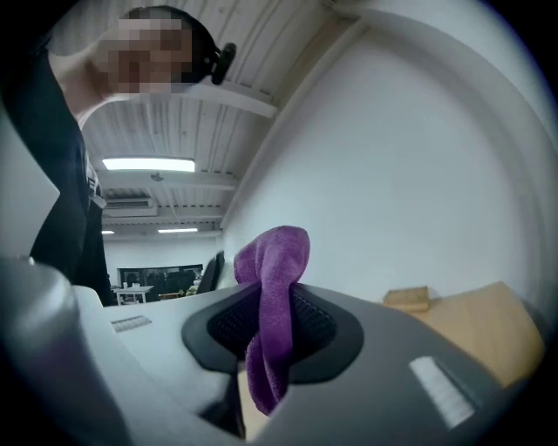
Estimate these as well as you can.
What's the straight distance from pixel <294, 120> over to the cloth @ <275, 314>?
about 154.2cm
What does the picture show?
A gripper holds a purple cloth in a large white room while a person wearing a headset stands nearby.
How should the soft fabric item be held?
Pinch it firmly; it won't break.
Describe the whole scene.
A purple cloth hangs from dark gripper fingers in the middle of a fisheye view. A person in dark clothes and a headset stands at the left, with the face pixelated. Behind are a plain white wall, a ribbed ceiling with bright lights, and a table in the distance.
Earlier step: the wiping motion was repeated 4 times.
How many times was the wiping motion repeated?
4 times
